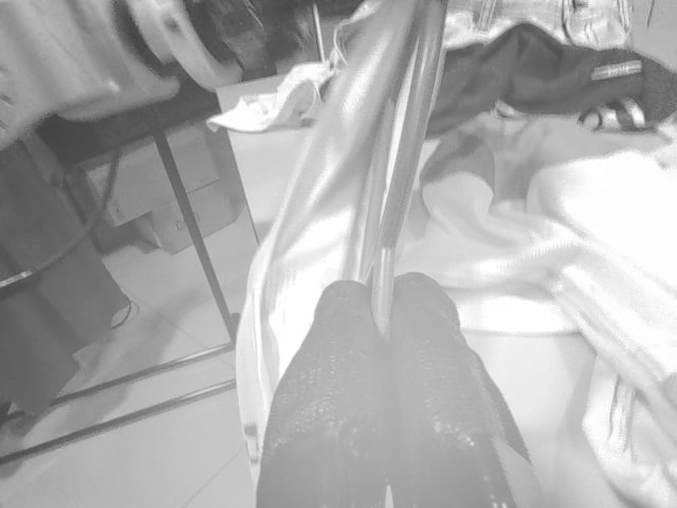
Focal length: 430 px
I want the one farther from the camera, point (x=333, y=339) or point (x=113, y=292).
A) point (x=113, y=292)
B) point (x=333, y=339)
A
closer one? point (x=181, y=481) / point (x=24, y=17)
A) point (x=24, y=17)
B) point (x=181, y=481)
A
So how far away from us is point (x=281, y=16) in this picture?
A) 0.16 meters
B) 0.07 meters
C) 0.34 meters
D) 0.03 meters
A
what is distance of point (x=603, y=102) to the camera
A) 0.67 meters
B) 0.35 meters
B
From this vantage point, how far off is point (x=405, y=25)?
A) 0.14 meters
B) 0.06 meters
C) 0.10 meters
C
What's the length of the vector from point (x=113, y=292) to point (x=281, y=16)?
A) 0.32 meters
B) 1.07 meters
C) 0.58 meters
B
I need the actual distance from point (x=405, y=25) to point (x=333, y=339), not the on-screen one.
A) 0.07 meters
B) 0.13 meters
A
